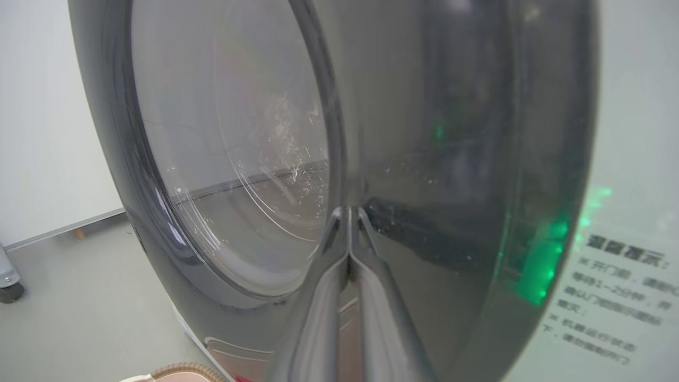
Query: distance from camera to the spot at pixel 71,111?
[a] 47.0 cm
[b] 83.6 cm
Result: b
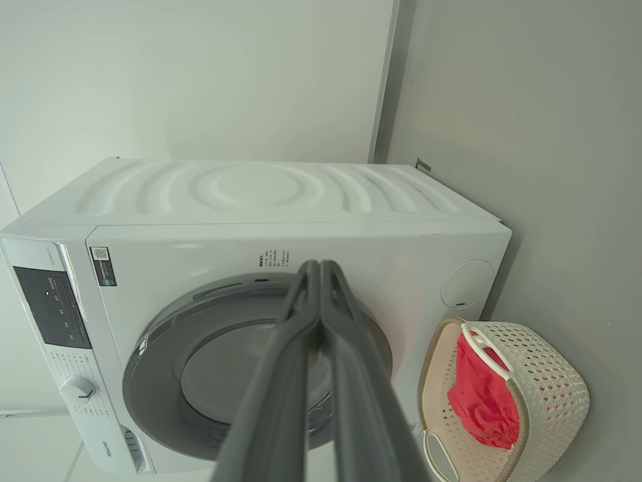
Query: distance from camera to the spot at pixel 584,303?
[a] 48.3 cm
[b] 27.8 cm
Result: a
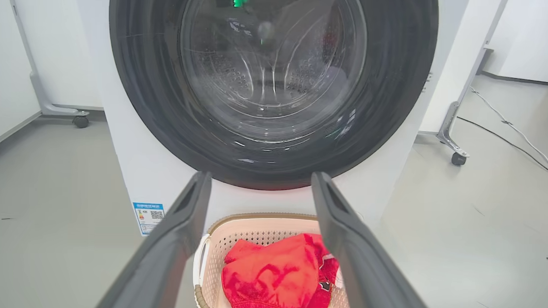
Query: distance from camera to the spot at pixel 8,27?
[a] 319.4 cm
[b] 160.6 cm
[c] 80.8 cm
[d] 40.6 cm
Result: c
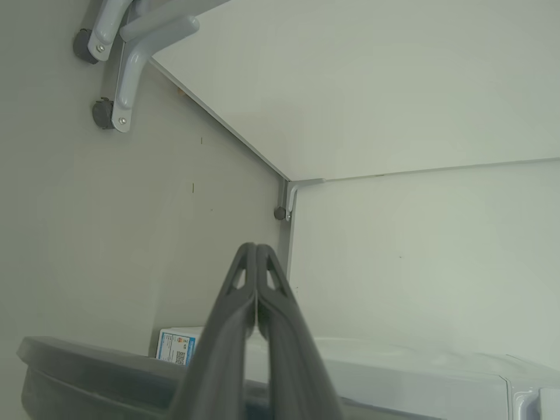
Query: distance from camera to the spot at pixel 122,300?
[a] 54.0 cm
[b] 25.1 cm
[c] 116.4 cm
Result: a
